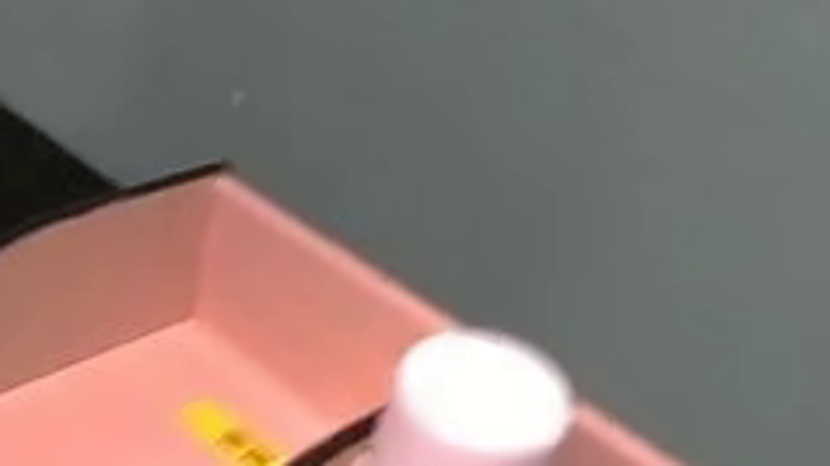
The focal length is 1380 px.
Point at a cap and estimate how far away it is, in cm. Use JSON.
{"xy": [478, 418], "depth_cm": 25.6}
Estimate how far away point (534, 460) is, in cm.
25.3
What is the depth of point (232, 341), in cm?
43.9
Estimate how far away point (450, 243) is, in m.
0.57
